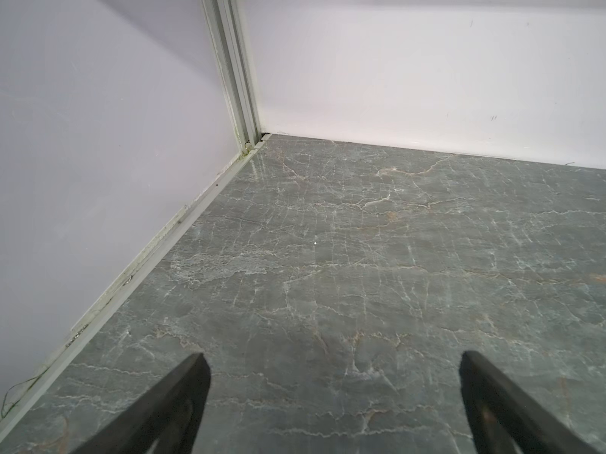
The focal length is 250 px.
Determine the distance from point 513,157 to point 306,217.
a: 32cm
b: 19cm
=> a
For this image, determine the depth of point 513,157.
a: 19cm
b: 10cm
c: 35cm
d: 64cm
=> c
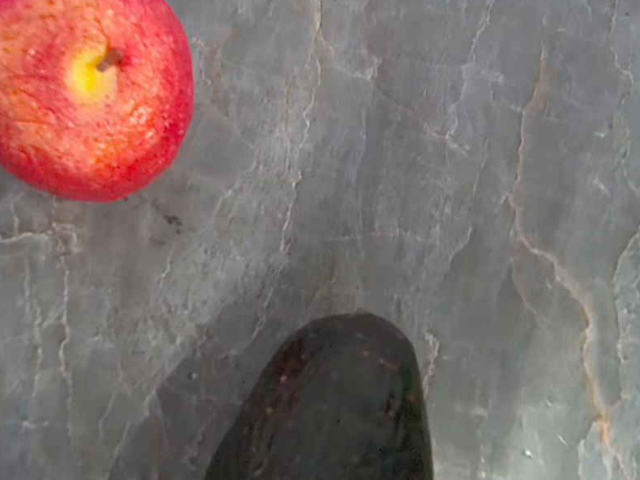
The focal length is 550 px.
Determine the distance from point 233,452 to point 171,302.
a: 3cm
b: 2cm
c: 1cm
d: 5cm
=> d
For this image, determine the depth of point 81,1.
a: 21cm
b: 12cm
c: 36cm
=> b
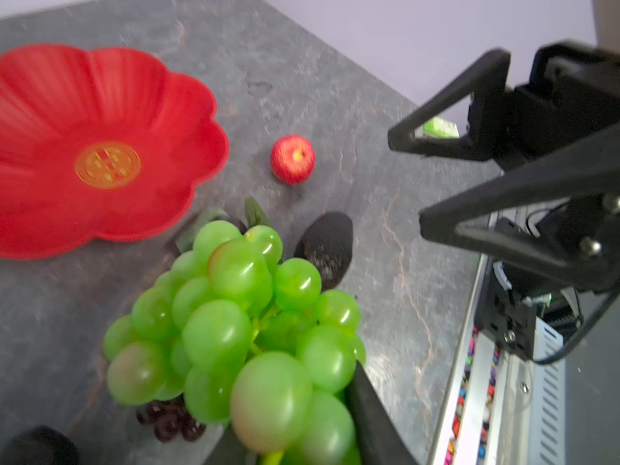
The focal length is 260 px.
Determine the distance from point 61,218 to point 127,164.
a: 17cm
b: 8cm
=> b
For this image, determine the depth of point 558,18.
a: 21cm
b: 42cm
=> b
